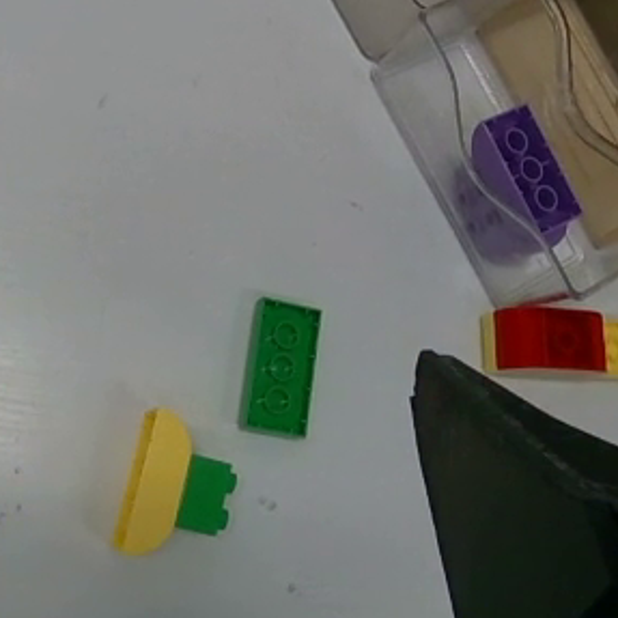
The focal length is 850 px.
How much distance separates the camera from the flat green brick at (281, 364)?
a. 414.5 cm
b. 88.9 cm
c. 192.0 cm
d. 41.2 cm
d.
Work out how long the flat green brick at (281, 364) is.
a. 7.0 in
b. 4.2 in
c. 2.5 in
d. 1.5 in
c.
